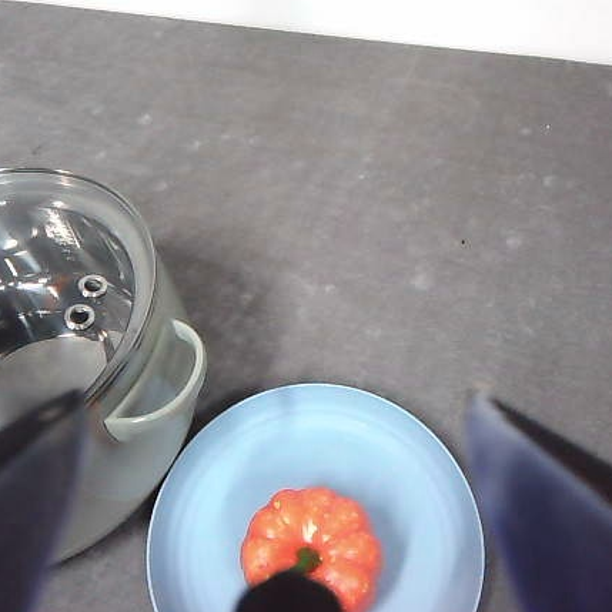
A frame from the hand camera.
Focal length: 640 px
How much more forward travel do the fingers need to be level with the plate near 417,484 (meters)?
Roughly 0.224 meters.
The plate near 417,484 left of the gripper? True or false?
False
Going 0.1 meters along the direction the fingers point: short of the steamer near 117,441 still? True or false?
True
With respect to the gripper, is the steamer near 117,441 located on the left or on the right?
Easy: left.
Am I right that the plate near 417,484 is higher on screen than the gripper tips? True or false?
False.
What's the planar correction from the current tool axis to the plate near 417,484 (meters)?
To center the plate near 417,484 on the tool axis, the gripper moves 0.090 meters to the right and 0.199 meters down.
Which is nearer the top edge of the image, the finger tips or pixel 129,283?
Pixel 129,283 is closer to the top edge than the finger tips.
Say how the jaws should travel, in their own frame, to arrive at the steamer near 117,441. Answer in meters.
It's 0.087 meters to the left, 0.136 meters down and 0.181 meters forward in the gripper's frame.
